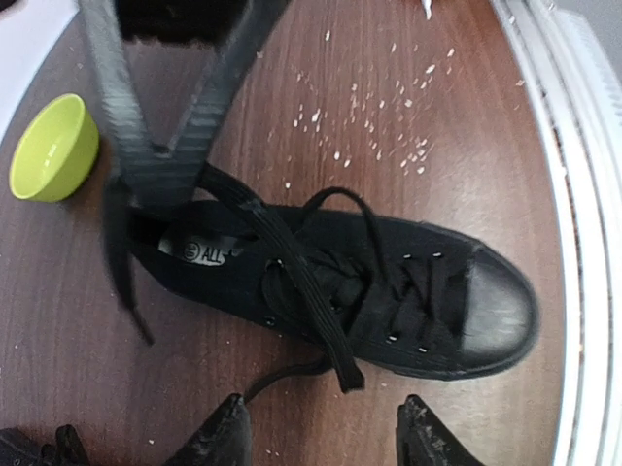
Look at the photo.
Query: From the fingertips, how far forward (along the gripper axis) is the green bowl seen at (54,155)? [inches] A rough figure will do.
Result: 8 in
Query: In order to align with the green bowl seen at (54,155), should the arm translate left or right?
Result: left
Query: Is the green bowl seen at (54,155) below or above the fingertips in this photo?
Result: above
